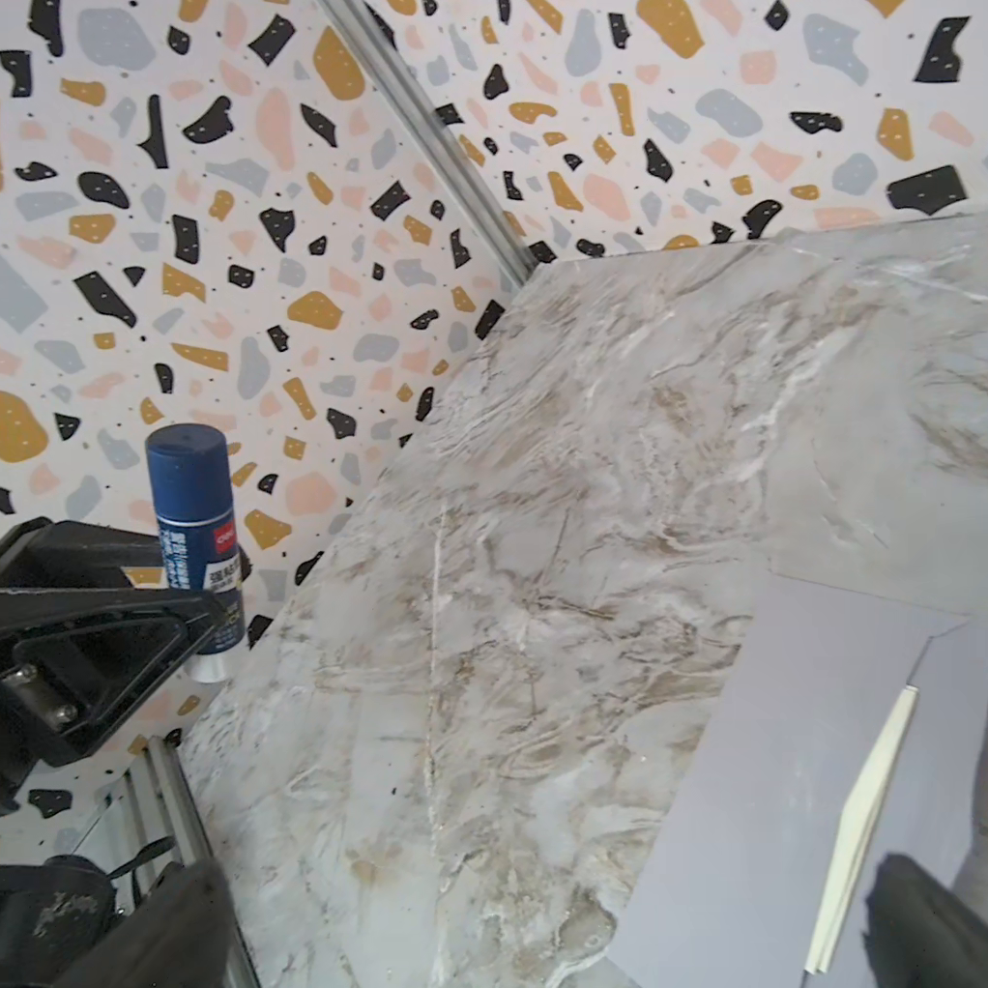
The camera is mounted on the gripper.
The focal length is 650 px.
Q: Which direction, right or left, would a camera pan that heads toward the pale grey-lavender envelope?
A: Right.
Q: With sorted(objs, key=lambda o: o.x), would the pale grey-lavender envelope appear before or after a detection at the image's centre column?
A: After.
